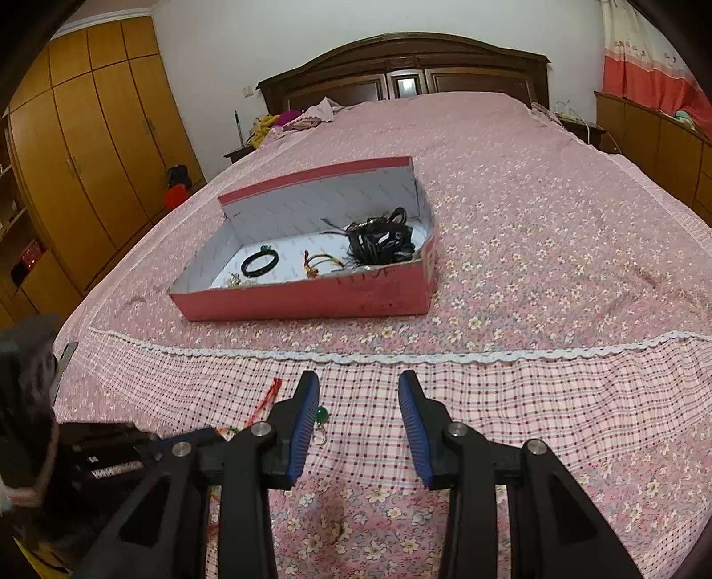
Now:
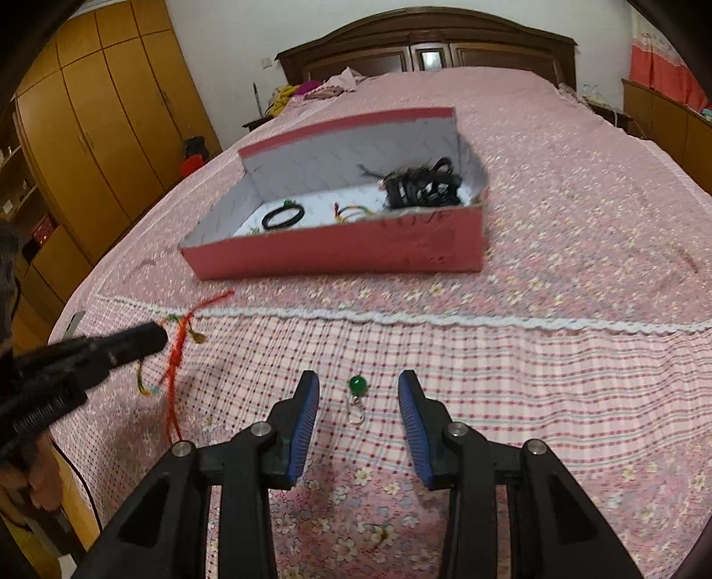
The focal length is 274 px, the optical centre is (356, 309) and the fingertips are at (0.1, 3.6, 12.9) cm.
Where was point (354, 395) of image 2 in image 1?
[318, 421]
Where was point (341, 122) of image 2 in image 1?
[309, 173]
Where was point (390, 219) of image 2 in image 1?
[344, 276]
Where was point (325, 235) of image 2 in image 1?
[292, 289]
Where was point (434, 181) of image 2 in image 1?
[392, 230]
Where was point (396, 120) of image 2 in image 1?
[358, 170]
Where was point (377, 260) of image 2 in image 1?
[337, 307]
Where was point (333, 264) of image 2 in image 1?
[301, 311]
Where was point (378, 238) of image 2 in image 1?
[336, 291]
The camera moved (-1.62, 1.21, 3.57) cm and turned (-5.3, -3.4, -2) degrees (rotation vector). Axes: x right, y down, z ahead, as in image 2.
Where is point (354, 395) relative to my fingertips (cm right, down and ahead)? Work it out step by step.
Same point in image 1: (318, 421)
Lens distortion: too large to triangulate
Depth by eye ≈ 13.9 cm
Right of the camera = (x - centre x) * depth / focal length = (354 - 356) * 13.9 / 274 = -0.1 cm
Down from the camera = (y - centre y) * depth / focal length = (395 - 309) * 13.9 / 274 = 4.4 cm
Offset = (right, down, depth) - fingertips = (-0.1, 4.4, 13.9) - (0.1, 3.6, 12.9) = (-0.2, 0.8, 1.0) cm
Is that point where the fingertips would close? maybe
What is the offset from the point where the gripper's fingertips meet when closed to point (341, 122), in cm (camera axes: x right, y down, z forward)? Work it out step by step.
Same point in image 1: (309, 173)
Lens distortion: too large to triangulate
Depth by eye ≈ 24.6 cm
Right of the camera ≈ -1.7 cm
Down from the camera ≈ -20.2 cm
Offset = (right, down, depth) - fingertips = (-1.7, -20.2, 24.6) - (0.1, 3.6, 12.9) = (-1.8, -23.8, 11.7) cm
Is that point where the fingertips would close? no
